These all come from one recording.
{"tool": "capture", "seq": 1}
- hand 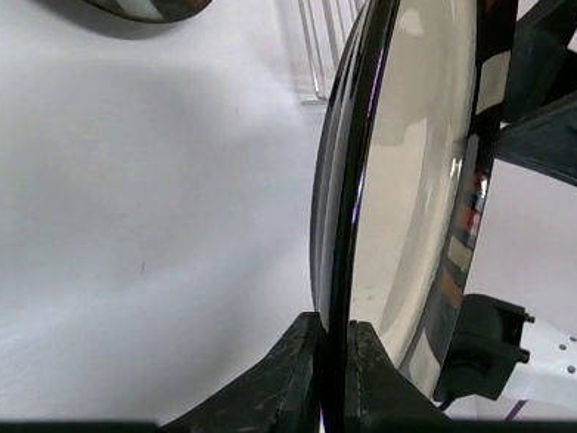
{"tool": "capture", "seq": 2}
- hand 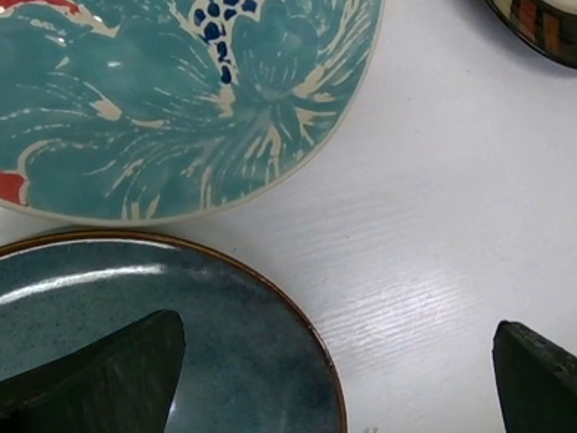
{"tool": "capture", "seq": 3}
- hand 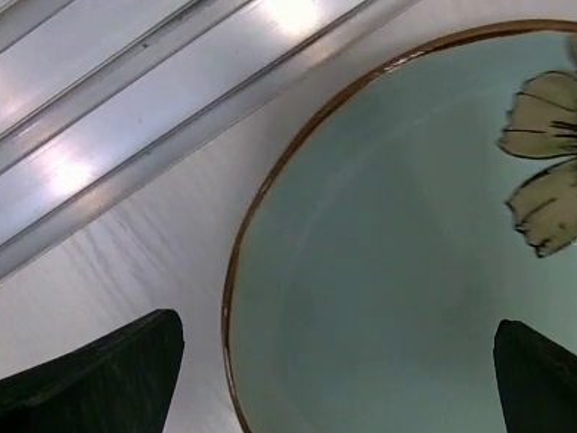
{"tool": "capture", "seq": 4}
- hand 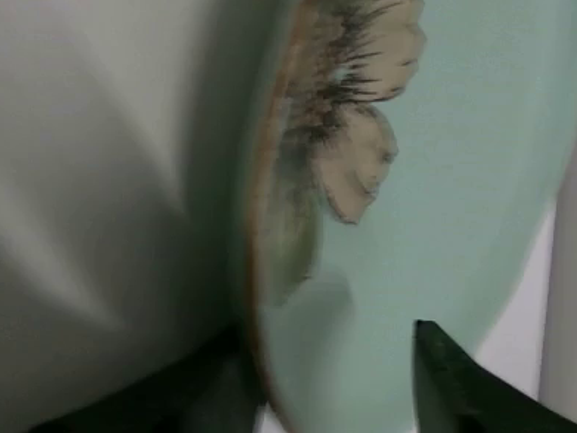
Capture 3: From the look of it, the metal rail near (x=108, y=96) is 0.188 metres from the camera.
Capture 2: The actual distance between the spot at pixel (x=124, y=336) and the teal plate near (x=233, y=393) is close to 0.149 metres.
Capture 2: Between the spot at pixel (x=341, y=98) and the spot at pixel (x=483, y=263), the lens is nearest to the spot at pixel (x=341, y=98).
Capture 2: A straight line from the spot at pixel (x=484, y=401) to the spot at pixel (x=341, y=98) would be 0.201 metres long.
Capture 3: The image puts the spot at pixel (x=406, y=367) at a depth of 0.205 metres.
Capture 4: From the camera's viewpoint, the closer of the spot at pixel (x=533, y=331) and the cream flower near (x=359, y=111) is the cream flower near (x=359, y=111).
